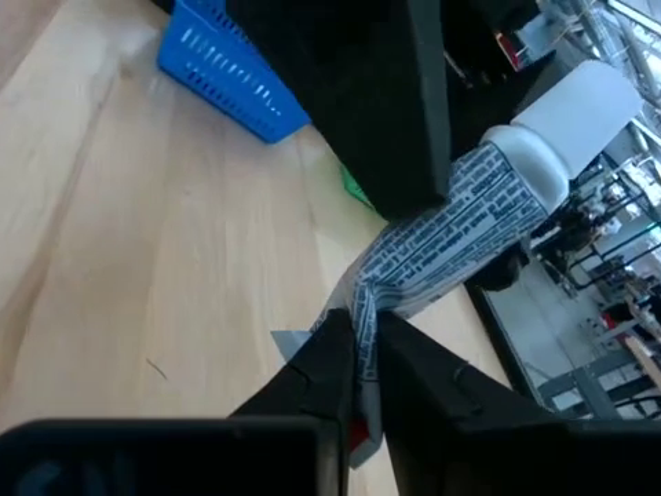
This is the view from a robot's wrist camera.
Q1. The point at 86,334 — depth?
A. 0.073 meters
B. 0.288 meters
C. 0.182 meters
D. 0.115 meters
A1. C. 0.182 meters

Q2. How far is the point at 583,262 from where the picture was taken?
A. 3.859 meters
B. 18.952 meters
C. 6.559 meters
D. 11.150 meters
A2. A. 3.859 meters

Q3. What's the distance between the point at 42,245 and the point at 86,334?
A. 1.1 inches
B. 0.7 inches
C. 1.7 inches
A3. C. 1.7 inches

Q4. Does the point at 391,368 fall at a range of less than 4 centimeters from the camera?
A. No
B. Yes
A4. A. No

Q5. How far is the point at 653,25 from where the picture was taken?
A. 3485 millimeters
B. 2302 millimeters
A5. A. 3485 millimeters

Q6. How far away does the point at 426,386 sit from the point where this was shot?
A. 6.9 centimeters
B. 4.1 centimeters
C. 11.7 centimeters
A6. A. 6.9 centimeters

